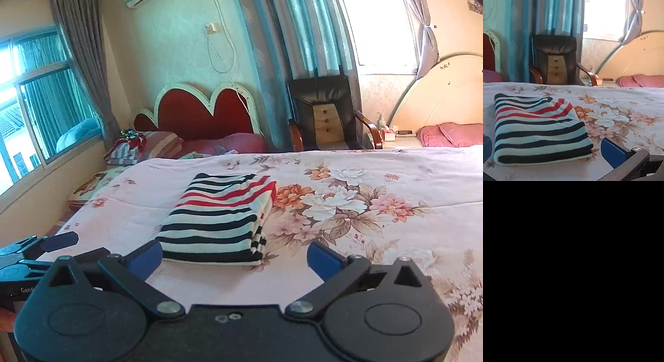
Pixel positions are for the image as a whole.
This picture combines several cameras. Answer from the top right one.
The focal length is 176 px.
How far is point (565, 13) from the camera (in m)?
1.655
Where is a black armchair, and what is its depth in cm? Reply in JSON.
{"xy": [554, 59], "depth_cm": 164.6}
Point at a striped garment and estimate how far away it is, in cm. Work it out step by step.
Location: (540, 129)
Opposite edges: (495, 129), (586, 131)
Apparent span = √((586 - 495)² + (131 - 129)²) = 91 px
Actual span ≈ 21.6 cm
Depth = focal length × actual span / apparent span = 176 × 21.6 / 91 = 41.8 cm
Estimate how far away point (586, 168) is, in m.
0.351
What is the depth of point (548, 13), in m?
1.660
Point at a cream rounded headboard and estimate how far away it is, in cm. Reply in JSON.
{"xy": [651, 57], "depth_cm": 194.6}
